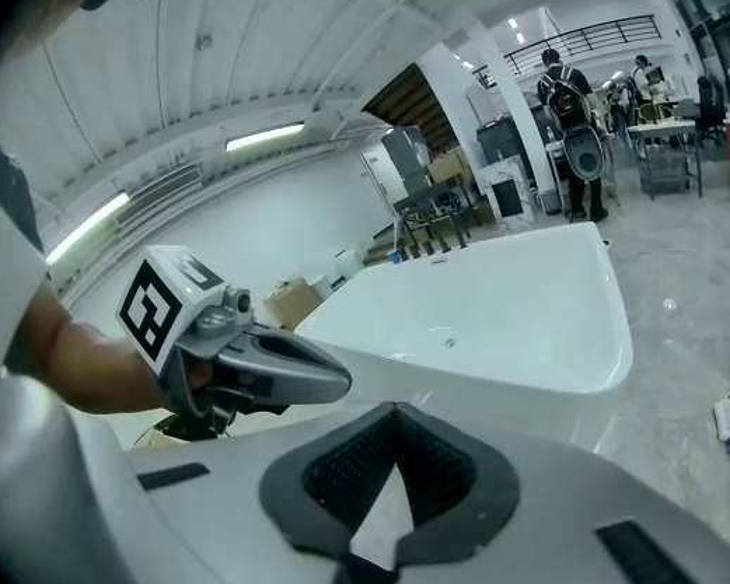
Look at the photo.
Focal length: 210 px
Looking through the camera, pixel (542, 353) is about 0.67 metres away.
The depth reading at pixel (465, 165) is 2.53 metres.
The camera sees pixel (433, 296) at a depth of 1.14 metres.
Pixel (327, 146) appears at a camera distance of 3.82 metres.
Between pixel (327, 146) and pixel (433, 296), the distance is 4.16 metres.
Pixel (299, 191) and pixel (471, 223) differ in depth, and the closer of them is pixel (471, 223).
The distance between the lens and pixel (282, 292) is 2.99 metres.
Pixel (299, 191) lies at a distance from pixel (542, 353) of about 4.35 metres.
